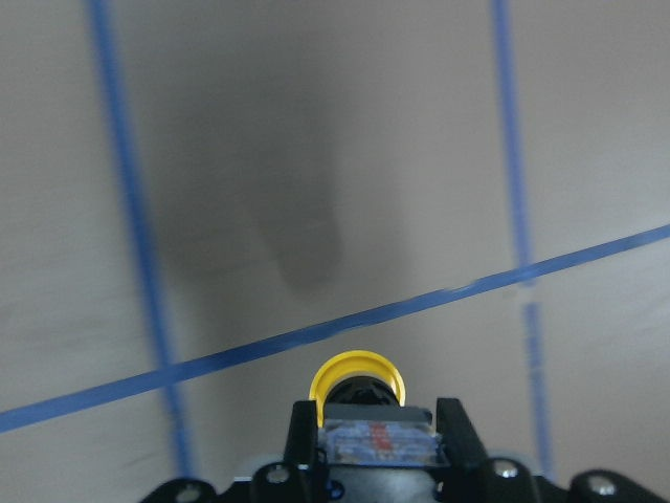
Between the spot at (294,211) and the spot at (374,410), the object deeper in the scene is the spot at (294,211).
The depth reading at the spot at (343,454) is 12.8 centimeters.
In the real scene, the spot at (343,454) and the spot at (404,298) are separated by 23.8 centimeters, point to point.
